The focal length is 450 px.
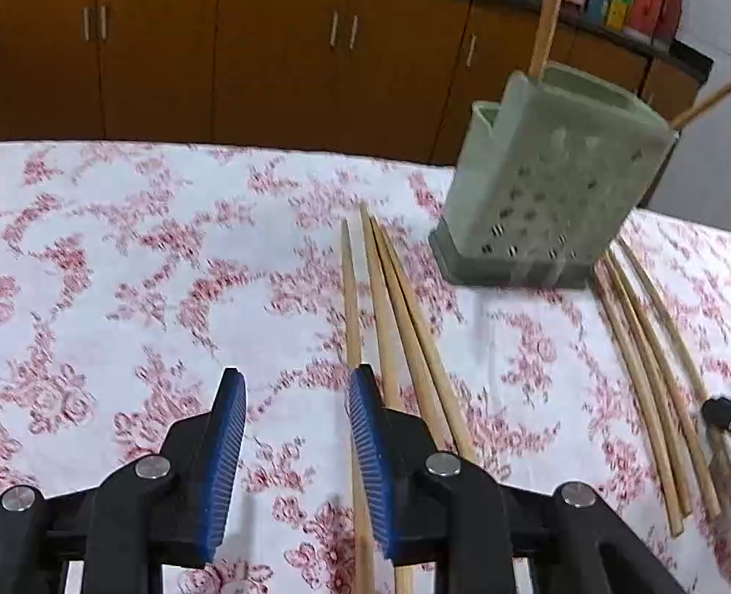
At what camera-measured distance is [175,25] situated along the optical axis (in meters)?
1.06

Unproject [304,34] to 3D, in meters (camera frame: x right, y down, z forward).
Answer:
(-0.160, -0.770, 1.167)

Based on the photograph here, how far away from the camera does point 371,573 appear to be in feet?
0.53

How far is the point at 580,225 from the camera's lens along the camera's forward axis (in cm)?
27.9

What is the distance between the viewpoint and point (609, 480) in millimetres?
212

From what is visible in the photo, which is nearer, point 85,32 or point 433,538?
point 433,538

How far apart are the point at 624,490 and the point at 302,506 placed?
0.18 m

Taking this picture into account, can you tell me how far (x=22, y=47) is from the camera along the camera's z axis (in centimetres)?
96.0

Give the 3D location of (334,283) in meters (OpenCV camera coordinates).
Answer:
(-0.019, -0.008, 0.275)

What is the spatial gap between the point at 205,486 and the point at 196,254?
8.46 inches

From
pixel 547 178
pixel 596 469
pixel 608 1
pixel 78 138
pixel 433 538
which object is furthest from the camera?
pixel 608 1

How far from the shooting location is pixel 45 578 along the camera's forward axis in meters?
0.05

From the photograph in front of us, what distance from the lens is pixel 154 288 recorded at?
0.24 meters

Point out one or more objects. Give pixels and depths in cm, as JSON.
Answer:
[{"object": "kitchen cabinets", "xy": [153, 47], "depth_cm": 109.9}, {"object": "loose chopsticks", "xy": [395, 319], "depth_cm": 26.5}, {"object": "table", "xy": [6, 267], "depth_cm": 21.7}, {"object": "green holder", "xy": [550, 179], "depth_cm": 24.6}]

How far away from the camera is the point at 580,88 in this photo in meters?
0.26

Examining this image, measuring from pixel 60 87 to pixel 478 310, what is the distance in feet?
4.88

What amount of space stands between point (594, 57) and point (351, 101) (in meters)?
0.92

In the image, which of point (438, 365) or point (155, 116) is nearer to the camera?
point (438, 365)
